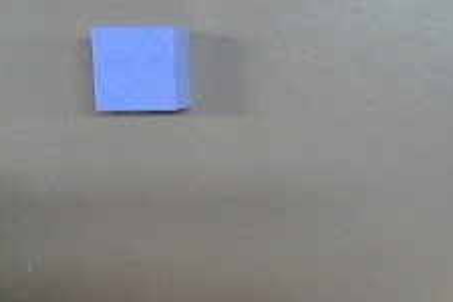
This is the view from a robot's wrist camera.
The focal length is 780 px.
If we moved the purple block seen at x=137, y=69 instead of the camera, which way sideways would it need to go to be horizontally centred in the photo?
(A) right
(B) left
(A) right
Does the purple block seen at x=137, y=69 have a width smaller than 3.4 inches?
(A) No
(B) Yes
(B) Yes
